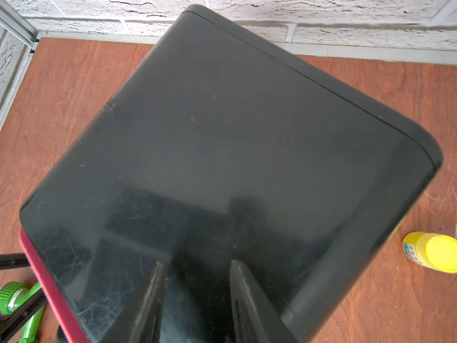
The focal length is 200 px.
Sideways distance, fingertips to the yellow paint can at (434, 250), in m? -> 0.233 right
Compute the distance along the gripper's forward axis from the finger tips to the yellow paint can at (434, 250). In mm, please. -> 81
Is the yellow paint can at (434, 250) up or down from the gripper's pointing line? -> down
